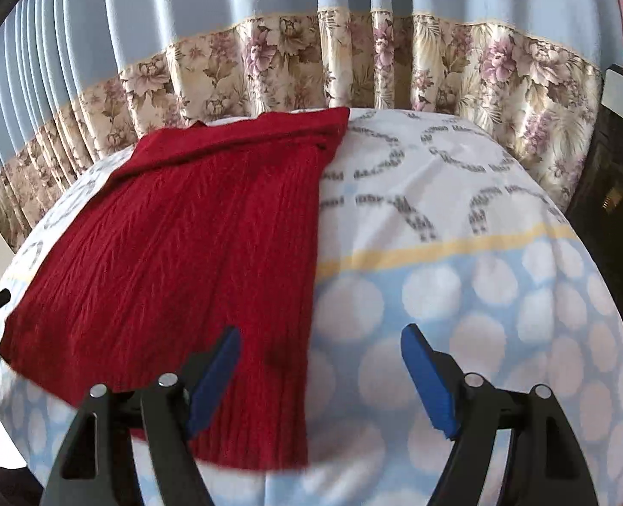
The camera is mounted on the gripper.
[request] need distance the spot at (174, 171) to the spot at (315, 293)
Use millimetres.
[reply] 286 millimetres
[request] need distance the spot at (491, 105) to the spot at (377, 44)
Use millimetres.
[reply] 294 millimetres
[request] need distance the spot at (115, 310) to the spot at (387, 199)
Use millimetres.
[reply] 277 millimetres
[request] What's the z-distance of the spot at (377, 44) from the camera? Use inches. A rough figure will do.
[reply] 18 inches
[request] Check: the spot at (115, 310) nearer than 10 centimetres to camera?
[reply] No
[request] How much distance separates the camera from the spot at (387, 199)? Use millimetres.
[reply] 256 millimetres
